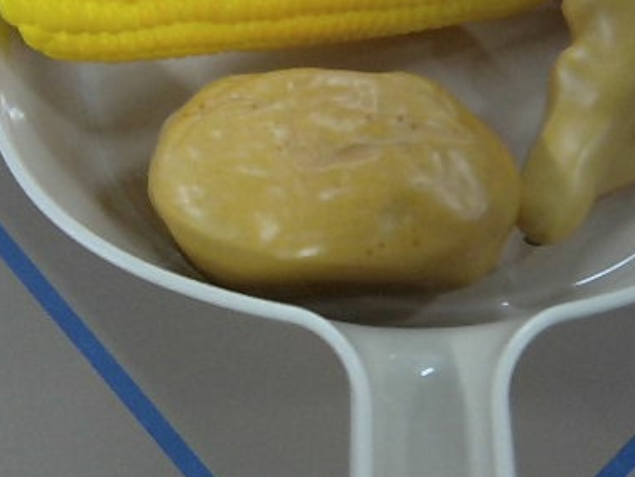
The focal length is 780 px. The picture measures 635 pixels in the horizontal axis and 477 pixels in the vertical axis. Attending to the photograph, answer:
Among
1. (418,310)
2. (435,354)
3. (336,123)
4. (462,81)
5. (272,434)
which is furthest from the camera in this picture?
(272,434)

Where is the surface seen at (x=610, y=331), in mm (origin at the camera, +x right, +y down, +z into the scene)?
(142, 45, 372)

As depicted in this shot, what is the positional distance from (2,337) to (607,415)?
0.970ft

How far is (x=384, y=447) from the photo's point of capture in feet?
0.47

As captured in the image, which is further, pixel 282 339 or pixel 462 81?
pixel 282 339

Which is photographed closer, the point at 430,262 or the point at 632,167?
the point at 430,262

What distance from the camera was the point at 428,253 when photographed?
17.7 cm

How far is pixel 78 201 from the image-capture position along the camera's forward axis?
18.0 centimetres

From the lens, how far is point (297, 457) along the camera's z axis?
1.222ft

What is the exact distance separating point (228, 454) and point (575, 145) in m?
0.24

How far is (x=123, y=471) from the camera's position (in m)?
0.38

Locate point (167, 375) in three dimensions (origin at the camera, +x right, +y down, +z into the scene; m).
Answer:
(-0.072, 0.066, 0.387)

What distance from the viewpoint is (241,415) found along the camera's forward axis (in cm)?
37.9

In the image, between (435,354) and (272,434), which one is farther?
(272,434)

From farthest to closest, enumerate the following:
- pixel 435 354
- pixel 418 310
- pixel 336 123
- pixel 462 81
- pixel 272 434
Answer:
1. pixel 272 434
2. pixel 462 81
3. pixel 418 310
4. pixel 336 123
5. pixel 435 354

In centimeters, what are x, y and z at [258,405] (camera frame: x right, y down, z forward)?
(-2.8, 8.0, 38.0)

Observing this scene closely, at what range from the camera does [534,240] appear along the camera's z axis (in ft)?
0.67

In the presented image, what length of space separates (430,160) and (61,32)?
89 millimetres

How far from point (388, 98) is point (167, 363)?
248mm

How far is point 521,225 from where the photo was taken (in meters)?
0.20

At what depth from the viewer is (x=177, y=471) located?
0.38m

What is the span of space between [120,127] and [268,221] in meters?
0.06

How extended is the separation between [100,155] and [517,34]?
121 millimetres
